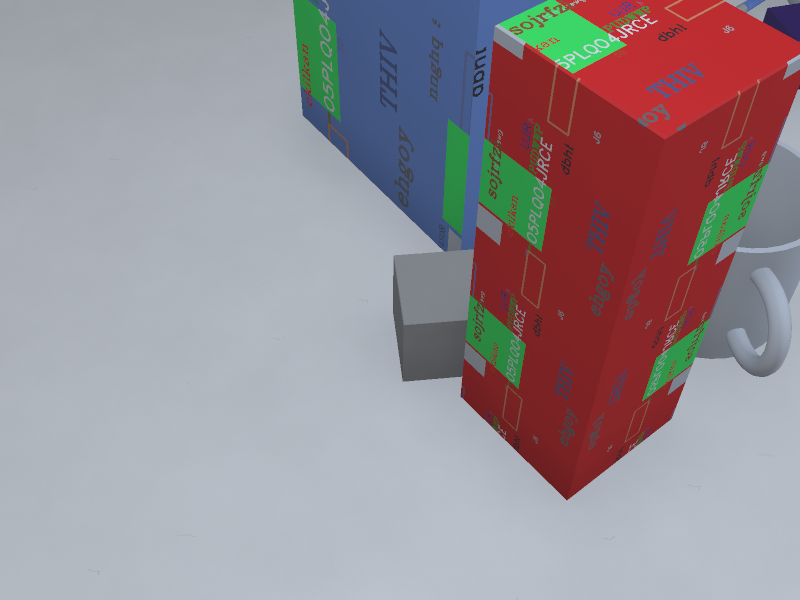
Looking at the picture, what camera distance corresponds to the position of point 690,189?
0.32 m

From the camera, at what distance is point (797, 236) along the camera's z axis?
1.642 ft

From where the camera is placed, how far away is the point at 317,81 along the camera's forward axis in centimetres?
58.6

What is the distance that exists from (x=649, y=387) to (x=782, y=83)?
0.15 metres

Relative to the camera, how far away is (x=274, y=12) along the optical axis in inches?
27.75

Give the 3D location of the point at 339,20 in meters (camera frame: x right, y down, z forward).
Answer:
(-0.033, -0.151, 0.529)

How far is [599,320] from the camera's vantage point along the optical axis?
1.176 ft

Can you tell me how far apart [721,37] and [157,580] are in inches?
12.22

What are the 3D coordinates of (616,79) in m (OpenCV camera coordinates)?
(0.067, -0.068, 0.305)

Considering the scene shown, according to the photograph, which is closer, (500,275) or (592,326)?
(592,326)

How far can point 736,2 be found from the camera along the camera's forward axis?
28.25 inches

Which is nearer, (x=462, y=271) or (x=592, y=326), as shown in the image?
(x=592, y=326)

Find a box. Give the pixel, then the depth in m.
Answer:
(612, 215), 0.324 m

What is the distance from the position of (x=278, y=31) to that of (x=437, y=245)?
9.20 inches

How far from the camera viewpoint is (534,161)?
1.127 ft

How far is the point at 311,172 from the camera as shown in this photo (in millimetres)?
593

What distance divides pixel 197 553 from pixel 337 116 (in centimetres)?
27.4
